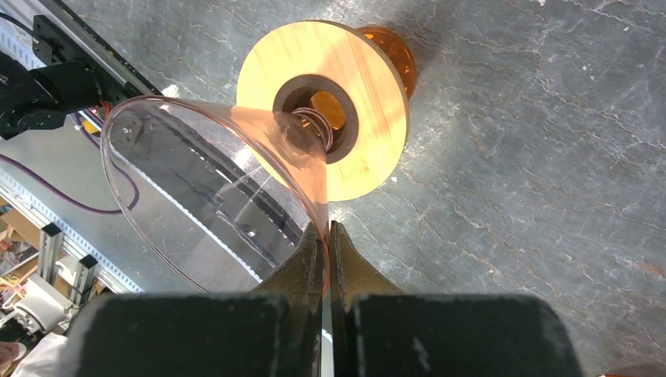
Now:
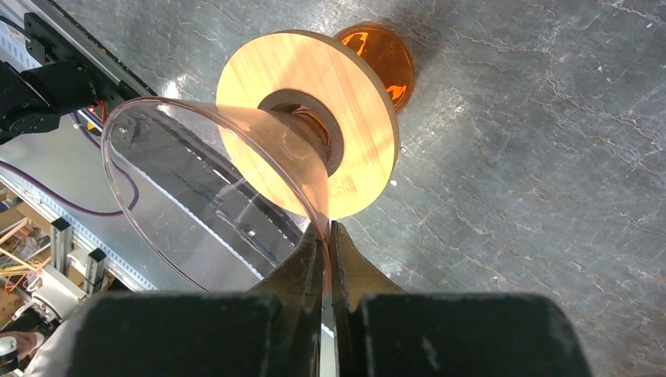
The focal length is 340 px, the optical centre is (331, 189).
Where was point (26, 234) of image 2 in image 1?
[4, 248]
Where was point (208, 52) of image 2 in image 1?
[217, 53]
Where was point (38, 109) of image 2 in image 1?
[47, 105]
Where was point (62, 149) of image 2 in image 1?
[60, 151]
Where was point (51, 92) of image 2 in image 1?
[58, 90]
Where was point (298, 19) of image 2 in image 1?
hidden
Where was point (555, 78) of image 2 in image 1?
[545, 77]
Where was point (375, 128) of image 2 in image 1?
[387, 106]
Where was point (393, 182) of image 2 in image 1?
[394, 178]
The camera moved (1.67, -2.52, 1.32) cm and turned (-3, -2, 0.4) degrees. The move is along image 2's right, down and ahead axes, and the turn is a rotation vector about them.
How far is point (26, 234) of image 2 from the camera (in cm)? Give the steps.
In image 1: (4, 248)
Lens distortion: small
With the camera's turn undone = (4, 248) rotated by (3, 2, -0.4) degrees = (29, 230)
Shift in y = 230 - 234 = -4 px, too small to triangulate
Depth ≈ 267.3 cm
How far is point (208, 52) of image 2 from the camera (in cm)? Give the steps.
In image 1: (217, 53)
Lens distortion: small
With the camera's turn undone = (217, 53) rotated by (3, 2, -0.4) degrees = (227, 34)
Shift in x = 227 - 208 = 19 px
Pixels from centre = 227 - 331 = -104 px
Depth = (focal length · move right - pixels from centre · move ahead) / shift = (340 · 1.67 - (-104) · 1.32) / 19 = (567.8 - (-137.28)) / 19 = 705.08 / 19 = 37.1 cm
